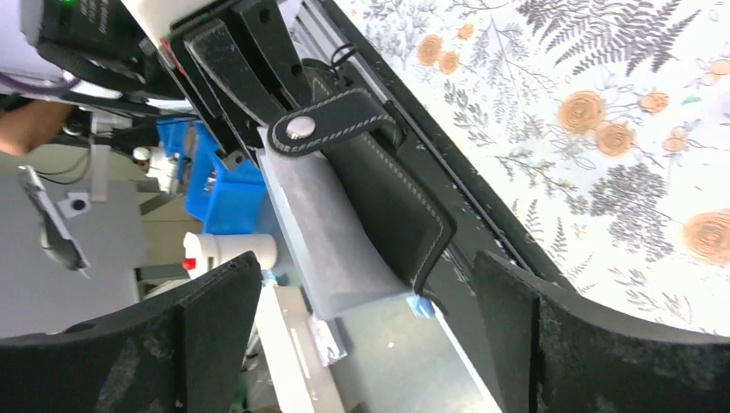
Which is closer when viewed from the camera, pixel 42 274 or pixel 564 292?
pixel 564 292

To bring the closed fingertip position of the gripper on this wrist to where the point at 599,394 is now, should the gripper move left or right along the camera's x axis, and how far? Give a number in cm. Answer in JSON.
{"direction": "right", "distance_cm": 4.3}

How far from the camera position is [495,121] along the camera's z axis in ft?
1.361

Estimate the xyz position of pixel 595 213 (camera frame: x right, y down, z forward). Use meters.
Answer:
(0.208, 0.003, 0.340)

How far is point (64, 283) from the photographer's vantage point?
193.9 cm

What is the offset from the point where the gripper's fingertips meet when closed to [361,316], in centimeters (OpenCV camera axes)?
(-0.9, 14.6, 43.1)

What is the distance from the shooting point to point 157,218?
97.85 inches

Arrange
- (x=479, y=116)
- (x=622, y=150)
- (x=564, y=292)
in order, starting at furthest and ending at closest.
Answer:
(x=479, y=116)
(x=622, y=150)
(x=564, y=292)

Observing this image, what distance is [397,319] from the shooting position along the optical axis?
524 mm

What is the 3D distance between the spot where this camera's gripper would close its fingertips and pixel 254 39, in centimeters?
13.7

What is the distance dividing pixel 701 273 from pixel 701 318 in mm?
35

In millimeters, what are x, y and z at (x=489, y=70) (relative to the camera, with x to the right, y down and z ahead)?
(137, -158, 420)

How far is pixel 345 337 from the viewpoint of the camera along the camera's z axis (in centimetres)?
61.3

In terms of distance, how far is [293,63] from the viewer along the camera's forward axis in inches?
8.48

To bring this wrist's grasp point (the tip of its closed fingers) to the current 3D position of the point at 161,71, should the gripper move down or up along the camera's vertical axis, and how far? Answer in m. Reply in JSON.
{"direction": "up", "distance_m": 0.127}

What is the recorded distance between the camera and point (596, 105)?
0.338m

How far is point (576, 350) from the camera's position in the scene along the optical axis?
0.075 metres

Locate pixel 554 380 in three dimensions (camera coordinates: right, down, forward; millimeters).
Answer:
(42, 39, 84)

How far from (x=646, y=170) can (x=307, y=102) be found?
28.7 cm

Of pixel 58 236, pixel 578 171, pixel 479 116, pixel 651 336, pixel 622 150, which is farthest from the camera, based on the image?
pixel 58 236

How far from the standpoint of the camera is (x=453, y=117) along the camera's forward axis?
18.02 inches

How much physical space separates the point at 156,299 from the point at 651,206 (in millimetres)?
361

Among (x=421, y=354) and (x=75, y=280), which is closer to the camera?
(x=421, y=354)

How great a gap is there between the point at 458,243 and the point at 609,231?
0.162 m

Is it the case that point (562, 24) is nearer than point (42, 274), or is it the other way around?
point (562, 24)

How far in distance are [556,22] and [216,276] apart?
15.80 inches

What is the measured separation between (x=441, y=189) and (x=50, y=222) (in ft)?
1.932
